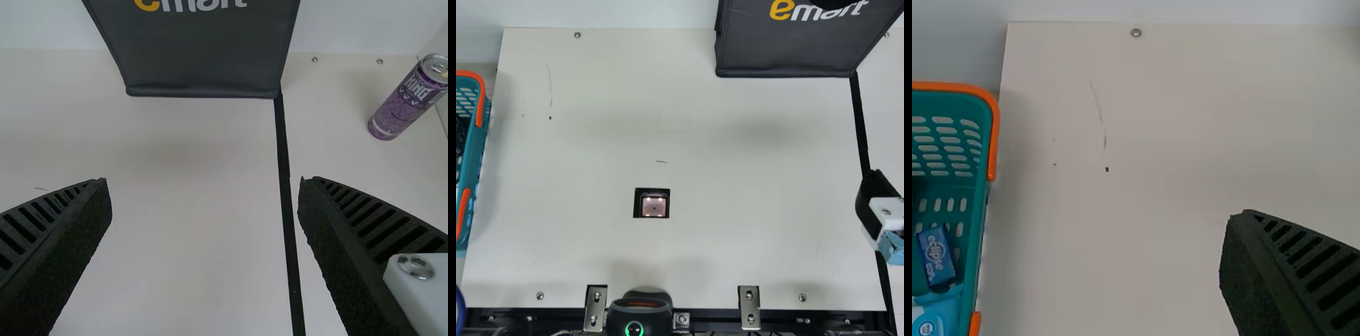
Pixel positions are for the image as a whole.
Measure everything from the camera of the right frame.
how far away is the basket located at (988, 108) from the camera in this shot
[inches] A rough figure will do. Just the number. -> 18
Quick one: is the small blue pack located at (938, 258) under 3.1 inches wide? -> yes
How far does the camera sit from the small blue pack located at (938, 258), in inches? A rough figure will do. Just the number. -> 22
